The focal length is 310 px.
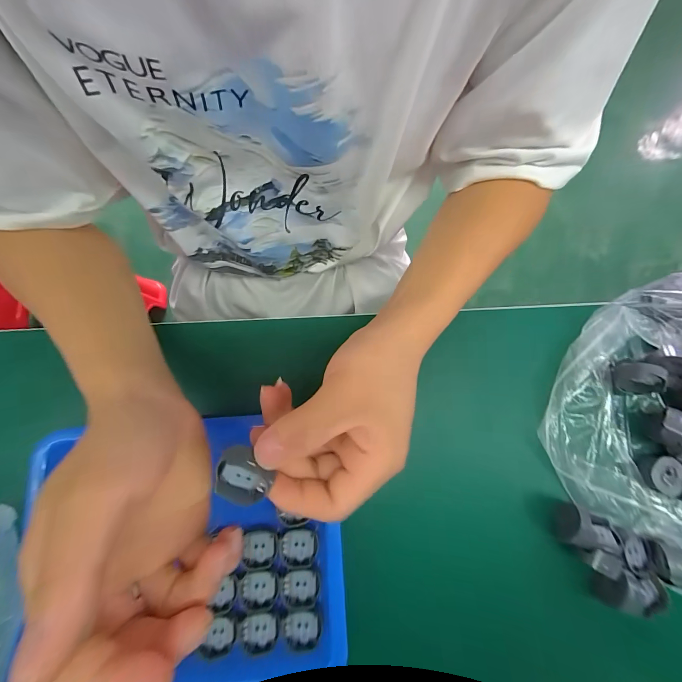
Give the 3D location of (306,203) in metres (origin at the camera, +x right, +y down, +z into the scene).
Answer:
(-0.029, -0.116, 0.262)

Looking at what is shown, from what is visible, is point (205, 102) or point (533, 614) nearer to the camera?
point (205, 102)

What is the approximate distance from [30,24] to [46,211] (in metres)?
0.124

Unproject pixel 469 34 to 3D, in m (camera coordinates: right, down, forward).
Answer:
(0.067, -0.160, 0.163)

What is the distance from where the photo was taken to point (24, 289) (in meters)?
0.228

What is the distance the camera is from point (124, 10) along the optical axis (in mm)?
133

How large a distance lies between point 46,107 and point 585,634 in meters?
0.721

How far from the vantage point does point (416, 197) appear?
0.313 meters

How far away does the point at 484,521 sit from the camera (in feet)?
1.699

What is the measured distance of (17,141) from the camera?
0.193 m

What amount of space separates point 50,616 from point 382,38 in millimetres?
271

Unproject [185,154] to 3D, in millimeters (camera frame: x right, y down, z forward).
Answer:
(-107, -128, 213)

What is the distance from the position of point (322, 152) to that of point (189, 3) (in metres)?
0.094

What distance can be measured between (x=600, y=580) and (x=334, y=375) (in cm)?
25.8

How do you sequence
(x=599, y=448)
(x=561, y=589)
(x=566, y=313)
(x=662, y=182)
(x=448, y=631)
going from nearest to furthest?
1. (x=599, y=448)
2. (x=566, y=313)
3. (x=561, y=589)
4. (x=448, y=631)
5. (x=662, y=182)

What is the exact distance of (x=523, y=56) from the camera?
171 millimetres

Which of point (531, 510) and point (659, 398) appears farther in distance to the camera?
point (531, 510)

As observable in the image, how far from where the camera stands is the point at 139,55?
150 mm

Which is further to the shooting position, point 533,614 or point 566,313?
point 533,614

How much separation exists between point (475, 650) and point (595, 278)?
103.8cm

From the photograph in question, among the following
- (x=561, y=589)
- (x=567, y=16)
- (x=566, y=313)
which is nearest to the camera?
(x=567, y=16)

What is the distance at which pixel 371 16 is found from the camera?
5.66 inches

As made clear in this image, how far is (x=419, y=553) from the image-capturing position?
22.72 inches
